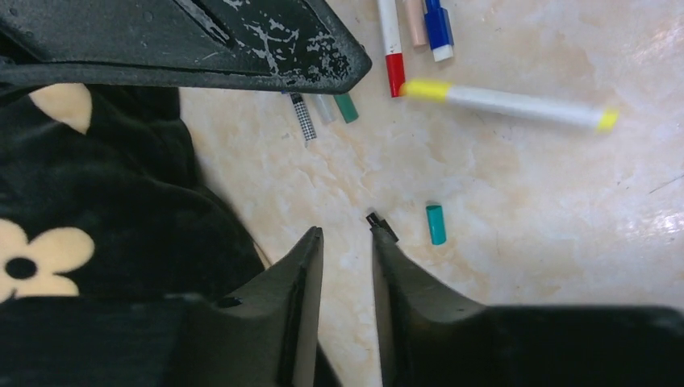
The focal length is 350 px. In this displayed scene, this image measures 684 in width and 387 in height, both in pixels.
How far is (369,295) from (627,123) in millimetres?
246

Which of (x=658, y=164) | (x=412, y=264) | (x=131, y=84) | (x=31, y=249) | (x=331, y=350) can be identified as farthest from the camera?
(x=331, y=350)

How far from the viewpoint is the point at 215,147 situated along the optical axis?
0.401m

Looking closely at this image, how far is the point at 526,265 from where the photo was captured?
9.97 inches

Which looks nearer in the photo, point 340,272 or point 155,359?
point 155,359

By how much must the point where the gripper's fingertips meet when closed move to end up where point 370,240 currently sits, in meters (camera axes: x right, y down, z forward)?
(0.021, 0.024, 0.174)

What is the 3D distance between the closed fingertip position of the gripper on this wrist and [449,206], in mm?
146

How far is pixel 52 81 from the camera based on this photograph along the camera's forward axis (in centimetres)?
7.3

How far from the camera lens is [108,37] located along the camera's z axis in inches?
3.01

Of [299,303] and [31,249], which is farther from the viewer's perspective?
[31,249]

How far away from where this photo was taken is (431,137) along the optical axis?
0.262 m

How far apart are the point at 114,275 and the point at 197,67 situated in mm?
320

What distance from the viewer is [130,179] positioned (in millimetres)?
344

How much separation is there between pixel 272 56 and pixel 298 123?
244mm

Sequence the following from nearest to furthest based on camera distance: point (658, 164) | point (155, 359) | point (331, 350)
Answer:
point (155, 359) < point (658, 164) < point (331, 350)

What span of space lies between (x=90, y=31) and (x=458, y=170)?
23.1 centimetres

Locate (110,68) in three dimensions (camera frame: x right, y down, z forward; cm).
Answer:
(-5.2, -2.7, 7.6)

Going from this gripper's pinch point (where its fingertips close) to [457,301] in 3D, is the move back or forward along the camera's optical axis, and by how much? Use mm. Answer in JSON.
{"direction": "back", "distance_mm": 73}

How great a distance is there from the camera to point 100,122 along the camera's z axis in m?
0.338

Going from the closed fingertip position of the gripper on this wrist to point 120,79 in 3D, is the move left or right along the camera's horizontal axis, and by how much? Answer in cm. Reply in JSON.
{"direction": "left", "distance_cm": 5.1}

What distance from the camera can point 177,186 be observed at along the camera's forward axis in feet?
1.222

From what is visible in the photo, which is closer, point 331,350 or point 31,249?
point 31,249

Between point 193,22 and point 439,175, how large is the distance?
218mm

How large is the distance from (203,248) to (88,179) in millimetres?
124

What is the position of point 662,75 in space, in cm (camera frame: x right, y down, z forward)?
(16.8, -6.3, 18.4)

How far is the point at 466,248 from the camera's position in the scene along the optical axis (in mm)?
274

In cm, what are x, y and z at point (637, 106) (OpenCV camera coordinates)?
(16.3, -4.9, 19.3)
